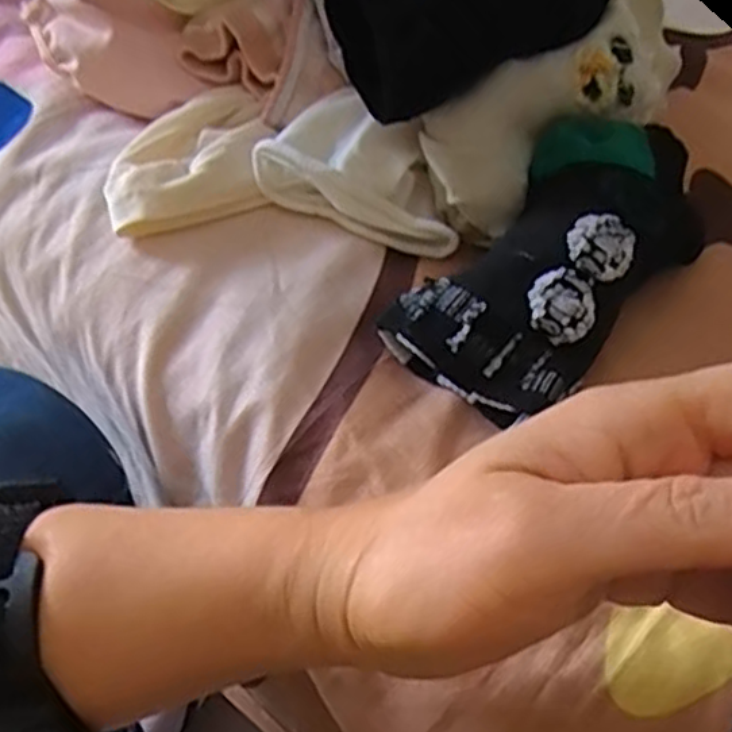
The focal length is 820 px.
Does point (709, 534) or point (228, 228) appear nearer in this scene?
point (709, 534)

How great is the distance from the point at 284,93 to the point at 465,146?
0.273ft

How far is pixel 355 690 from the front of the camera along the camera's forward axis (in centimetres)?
28.7

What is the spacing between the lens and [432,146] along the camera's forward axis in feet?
1.030

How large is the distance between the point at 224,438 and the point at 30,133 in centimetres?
17.2

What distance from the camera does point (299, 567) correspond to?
0.203 m

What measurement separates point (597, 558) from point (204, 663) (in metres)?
0.109

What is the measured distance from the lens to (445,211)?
0.330 metres

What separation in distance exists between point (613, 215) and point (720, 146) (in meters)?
0.114

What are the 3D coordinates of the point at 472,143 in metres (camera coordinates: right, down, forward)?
(0.040, -0.084, 0.310)

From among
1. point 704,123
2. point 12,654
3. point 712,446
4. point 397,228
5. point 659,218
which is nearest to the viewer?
point 712,446

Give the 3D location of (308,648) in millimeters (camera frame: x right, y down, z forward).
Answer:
(-15, 72, 207)

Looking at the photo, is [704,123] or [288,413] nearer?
[288,413]

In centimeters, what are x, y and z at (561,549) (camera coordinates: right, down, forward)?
(4.0, 3.7, 16.5)

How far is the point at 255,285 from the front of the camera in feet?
1.044

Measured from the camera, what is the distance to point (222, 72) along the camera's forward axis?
1.178ft

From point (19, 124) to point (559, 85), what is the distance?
0.236m

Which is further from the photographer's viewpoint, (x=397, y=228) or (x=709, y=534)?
(x=397, y=228)

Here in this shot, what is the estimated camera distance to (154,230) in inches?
12.91

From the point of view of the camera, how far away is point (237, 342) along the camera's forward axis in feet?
1.015

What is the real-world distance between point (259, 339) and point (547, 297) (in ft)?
0.349

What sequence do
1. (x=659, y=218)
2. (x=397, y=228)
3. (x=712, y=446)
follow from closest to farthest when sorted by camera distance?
(x=712, y=446)
(x=659, y=218)
(x=397, y=228)

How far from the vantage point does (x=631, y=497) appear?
168 millimetres
